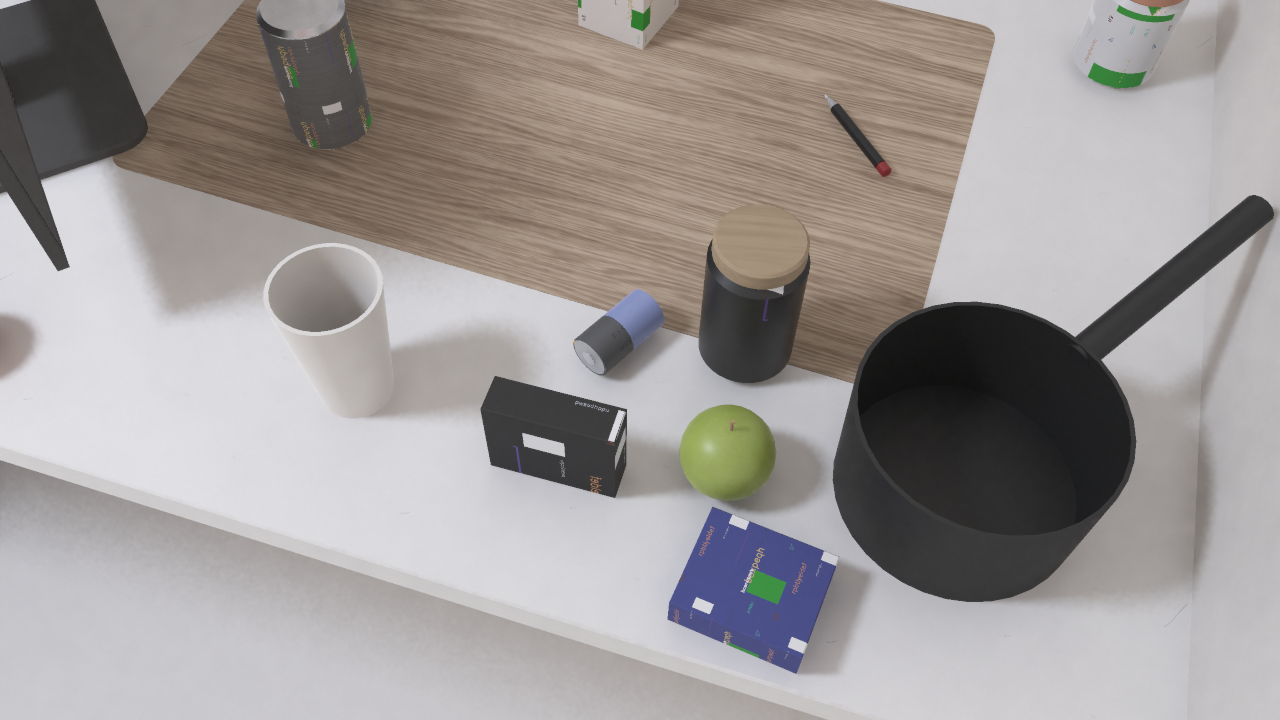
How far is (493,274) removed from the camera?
2.848 feet

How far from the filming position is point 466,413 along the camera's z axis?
79.8 centimetres

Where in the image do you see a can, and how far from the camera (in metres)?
(316, 70), 0.867 metres

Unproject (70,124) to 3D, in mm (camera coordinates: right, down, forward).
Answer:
(-468, -194, 938)

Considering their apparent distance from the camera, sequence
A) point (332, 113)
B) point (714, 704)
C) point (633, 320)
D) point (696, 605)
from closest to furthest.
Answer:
point (696, 605) < point (633, 320) < point (332, 113) < point (714, 704)

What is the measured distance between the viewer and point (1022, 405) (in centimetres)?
79.5

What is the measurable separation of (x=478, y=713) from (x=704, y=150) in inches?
32.09

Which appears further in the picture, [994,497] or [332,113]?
[332,113]

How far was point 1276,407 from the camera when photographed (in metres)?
0.675

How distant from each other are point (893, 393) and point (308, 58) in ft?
1.634

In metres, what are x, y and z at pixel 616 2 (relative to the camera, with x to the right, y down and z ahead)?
(-0.020, -0.310, 0.988)

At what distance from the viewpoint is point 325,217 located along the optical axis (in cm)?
89.8

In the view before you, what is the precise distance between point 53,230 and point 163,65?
28.3 centimetres

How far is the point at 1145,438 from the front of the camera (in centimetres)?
79.5

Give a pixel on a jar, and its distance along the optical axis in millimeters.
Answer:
(753, 292), 728 millimeters

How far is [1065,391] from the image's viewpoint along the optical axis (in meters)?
0.754

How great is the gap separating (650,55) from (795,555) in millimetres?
502

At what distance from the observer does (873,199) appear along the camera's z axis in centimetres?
91.8

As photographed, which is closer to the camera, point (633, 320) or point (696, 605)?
point (696, 605)
